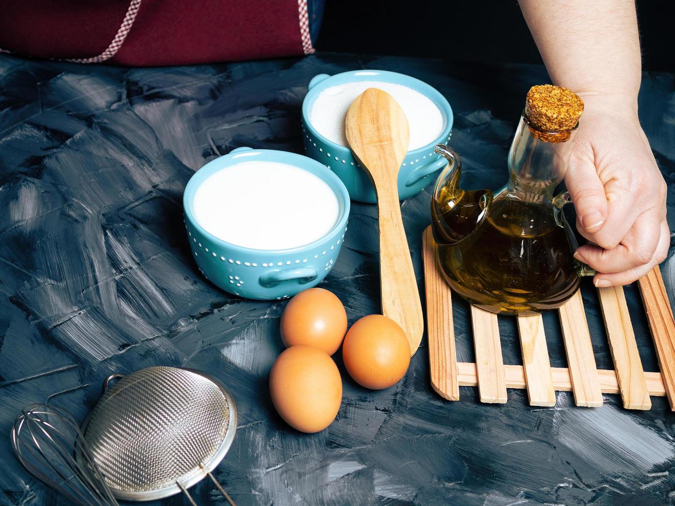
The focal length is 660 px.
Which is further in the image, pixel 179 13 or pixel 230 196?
pixel 179 13

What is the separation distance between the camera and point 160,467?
0.53 metres

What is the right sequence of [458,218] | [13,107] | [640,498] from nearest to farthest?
[640,498], [458,218], [13,107]

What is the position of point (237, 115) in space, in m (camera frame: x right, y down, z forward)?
(-0.14, -0.19, 0.92)

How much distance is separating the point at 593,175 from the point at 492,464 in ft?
1.00

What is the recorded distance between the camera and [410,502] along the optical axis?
1.80ft

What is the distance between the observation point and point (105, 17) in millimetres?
962

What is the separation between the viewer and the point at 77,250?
727 mm

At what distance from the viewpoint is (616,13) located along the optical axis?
800mm

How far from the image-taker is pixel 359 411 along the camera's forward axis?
61 cm

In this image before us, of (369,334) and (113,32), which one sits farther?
(113,32)

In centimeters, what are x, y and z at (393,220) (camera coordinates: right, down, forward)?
(6, -4, 72)

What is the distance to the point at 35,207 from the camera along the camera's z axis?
2.52 feet

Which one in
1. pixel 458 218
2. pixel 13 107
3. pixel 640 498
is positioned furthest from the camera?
pixel 13 107

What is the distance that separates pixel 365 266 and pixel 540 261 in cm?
19

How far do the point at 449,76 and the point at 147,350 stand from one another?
64 cm

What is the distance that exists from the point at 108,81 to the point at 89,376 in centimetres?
51

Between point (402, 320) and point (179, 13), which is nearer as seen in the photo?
point (402, 320)

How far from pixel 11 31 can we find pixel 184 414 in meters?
0.69

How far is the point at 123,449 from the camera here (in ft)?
1.76

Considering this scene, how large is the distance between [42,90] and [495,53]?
1190 millimetres

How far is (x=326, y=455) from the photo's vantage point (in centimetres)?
57

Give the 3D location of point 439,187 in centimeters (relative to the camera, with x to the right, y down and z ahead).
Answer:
(11, -7, 69)
